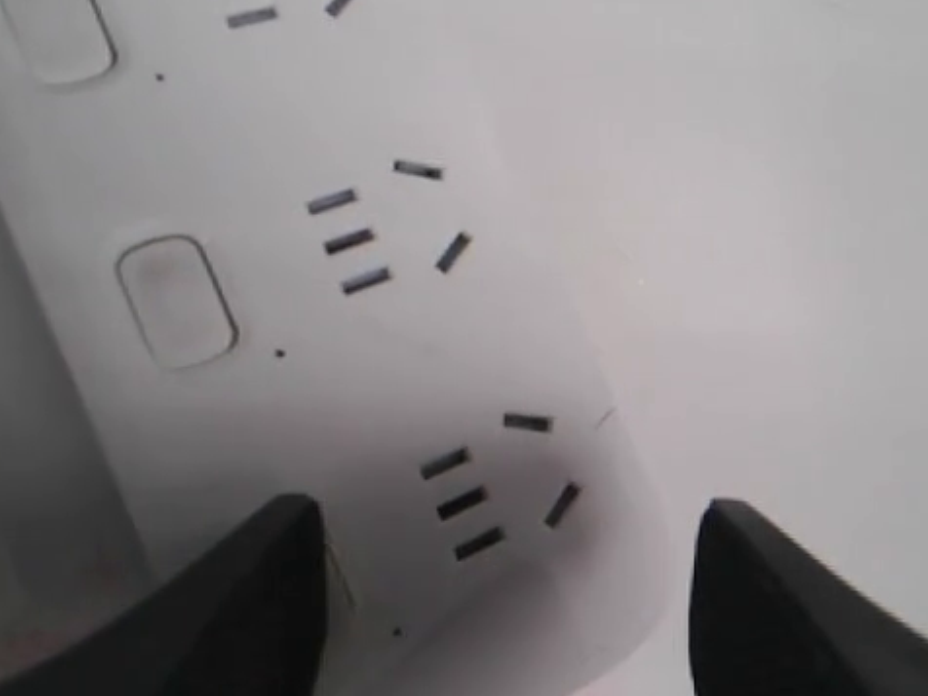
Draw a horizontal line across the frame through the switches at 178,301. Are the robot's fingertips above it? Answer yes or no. no
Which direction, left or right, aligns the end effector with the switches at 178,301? left
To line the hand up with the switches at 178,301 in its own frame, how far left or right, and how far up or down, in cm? 4.5cm to the left, 3.3cm up
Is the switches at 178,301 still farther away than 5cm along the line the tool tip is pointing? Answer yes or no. no
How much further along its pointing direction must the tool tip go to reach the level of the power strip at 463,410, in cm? 3.0cm
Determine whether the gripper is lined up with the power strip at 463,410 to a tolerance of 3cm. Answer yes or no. yes
